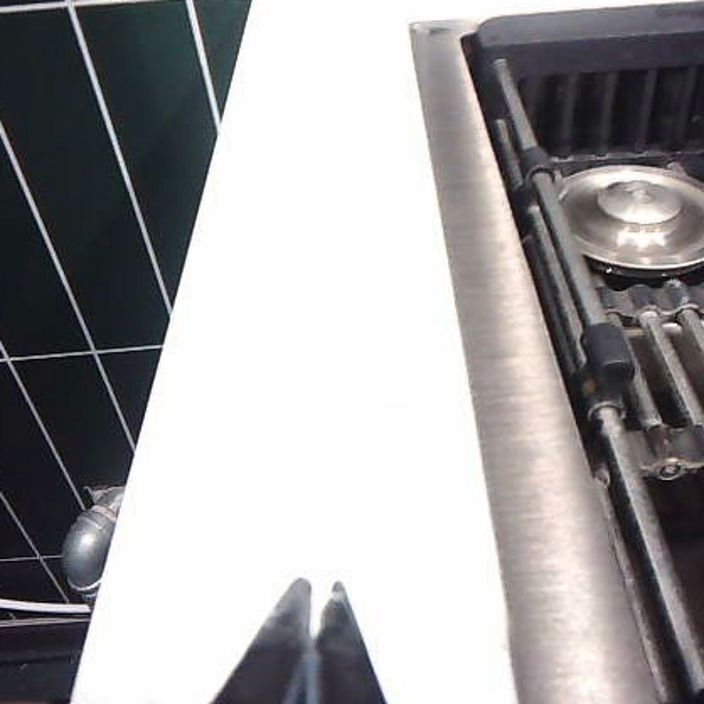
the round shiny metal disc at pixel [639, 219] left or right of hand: Right.
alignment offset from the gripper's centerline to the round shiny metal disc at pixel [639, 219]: 4.6 in right; 2.2 in down.
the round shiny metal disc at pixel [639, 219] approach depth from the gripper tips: 10.1 in.
